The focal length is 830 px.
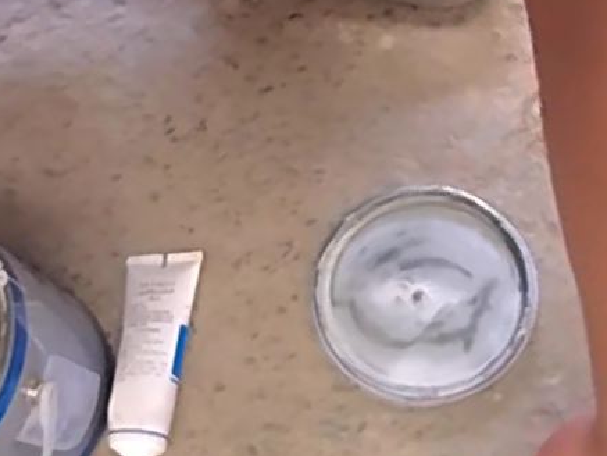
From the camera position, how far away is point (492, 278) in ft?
1.781

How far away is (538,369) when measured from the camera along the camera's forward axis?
53.4cm

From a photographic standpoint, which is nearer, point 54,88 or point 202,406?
point 202,406

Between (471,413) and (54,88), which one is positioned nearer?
(471,413)

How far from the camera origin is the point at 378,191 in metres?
0.575

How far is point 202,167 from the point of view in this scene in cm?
60.0

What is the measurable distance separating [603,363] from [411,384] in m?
0.239

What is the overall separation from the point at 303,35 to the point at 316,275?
7.39 inches

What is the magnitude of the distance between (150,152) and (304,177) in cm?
11.5

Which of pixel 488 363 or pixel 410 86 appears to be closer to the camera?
pixel 488 363

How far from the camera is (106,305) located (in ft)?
1.888

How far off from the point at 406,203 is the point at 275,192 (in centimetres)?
9.3

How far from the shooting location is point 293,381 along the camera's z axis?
1.774ft

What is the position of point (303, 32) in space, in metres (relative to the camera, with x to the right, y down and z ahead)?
(0.000, -0.146, 0.626)

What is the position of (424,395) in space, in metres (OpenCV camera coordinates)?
(0.077, 0.107, 0.527)

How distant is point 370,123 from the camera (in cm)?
59.6

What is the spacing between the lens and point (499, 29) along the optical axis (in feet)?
2.053

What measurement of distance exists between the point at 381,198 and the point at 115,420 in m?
0.226

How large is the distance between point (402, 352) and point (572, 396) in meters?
0.112

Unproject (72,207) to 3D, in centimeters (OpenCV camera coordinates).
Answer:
(-16.4, -1.4, 60.1)

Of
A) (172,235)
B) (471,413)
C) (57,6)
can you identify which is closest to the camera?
(471,413)

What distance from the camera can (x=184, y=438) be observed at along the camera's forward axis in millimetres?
538

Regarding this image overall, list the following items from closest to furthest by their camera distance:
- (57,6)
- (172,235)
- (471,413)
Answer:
(471,413) → (172,235) → (57,6)
